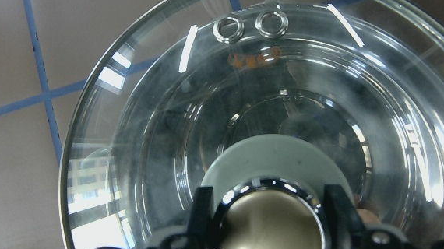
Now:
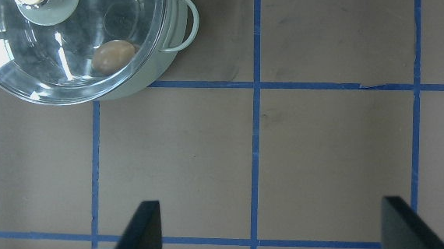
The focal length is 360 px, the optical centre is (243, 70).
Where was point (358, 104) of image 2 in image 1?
out of view
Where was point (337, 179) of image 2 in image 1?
out of view
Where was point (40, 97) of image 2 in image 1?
out of view
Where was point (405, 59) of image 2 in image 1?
out of view
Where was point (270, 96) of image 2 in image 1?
out of view
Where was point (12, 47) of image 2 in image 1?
out of view
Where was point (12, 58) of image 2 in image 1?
out of view
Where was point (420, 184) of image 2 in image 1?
out of view
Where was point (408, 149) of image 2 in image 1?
out of view
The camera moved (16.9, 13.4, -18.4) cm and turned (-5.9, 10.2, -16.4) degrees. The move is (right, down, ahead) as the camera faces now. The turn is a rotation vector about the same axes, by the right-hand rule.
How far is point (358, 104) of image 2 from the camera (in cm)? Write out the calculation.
Match in image 1: out of view, so can't triangulate
Depth ~ 53.7 cm
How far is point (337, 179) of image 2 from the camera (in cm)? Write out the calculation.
Match in image 1: out of view, so can't triangulate
Depth ~ 53.8 cm
